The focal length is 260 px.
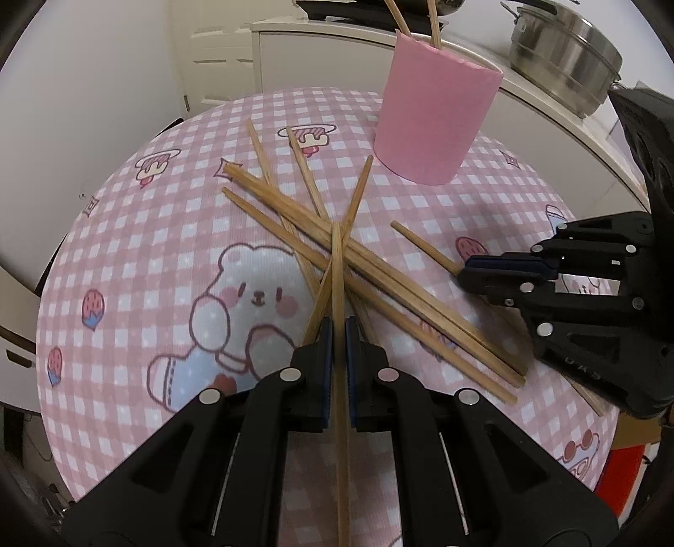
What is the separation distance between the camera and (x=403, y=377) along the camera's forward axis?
0.250 feet

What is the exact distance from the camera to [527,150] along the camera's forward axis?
340mm

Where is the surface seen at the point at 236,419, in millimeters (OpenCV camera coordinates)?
(-31, 49, 64)

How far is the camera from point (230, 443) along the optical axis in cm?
6.1

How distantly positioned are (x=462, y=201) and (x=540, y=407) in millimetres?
170

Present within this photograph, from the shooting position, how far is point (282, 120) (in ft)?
0.755

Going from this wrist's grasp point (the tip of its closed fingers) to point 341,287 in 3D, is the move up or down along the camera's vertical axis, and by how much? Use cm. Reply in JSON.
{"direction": "up", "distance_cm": 2.0}

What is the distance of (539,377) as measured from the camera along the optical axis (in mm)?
123

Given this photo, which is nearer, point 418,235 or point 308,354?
point 308,354

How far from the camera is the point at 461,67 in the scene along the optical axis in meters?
0.109

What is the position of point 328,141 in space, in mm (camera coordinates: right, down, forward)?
(-9, -105, 214)

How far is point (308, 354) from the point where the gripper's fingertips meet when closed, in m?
0.038

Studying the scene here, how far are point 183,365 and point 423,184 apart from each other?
0.210 meters

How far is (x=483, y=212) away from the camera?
190 mm

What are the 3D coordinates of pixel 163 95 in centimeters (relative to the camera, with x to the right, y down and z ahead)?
(-102.4, -95.4, 102.4)

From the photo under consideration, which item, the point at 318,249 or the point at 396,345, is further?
the point at 318,249

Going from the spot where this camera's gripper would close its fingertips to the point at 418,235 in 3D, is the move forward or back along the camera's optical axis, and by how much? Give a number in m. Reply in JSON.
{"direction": "forward", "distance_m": 0.040}

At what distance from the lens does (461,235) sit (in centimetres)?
17.5

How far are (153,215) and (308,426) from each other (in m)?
0.183

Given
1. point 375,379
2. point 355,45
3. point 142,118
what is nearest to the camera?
point 375,379

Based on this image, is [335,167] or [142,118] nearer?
[335,167]

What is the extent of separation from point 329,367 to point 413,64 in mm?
174

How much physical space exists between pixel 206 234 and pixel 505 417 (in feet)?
0.593

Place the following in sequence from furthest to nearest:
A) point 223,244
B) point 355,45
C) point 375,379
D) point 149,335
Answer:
point 355,45
point 223,244
point 149,335
point 375,379

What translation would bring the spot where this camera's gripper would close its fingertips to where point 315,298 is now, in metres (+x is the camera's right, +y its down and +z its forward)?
(-0.013, -0.014, 0.010)

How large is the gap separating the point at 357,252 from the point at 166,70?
65.03 inches

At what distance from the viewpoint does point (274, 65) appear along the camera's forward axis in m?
0.398
